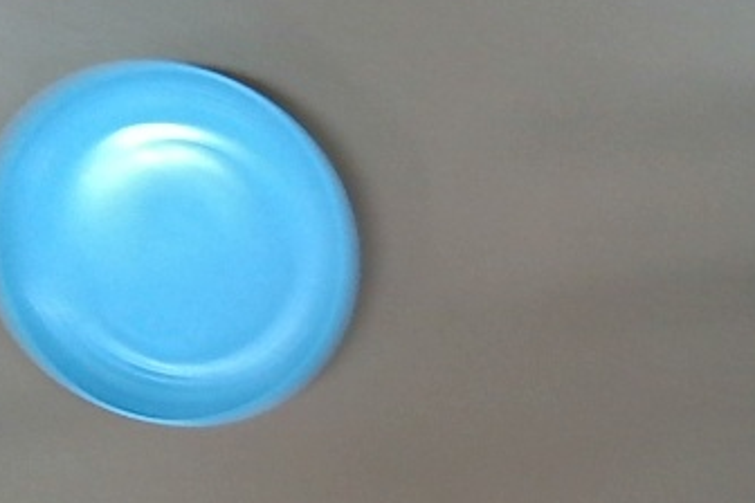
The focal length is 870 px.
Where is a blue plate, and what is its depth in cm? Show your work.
Position in the image: (169, 245)
Endpoints: (30, 105), (306, 381)
Size in the image = √((306 − 30)² + (381 − 105)²) = 390 px
Actual size ≈ 20.4 cm
Distance = focal length × actual size / size in the image = 870 × 20.4 / 390 = 45.5 cm
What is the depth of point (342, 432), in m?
0.537
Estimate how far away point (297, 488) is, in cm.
55.0
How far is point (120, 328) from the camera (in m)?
0.507
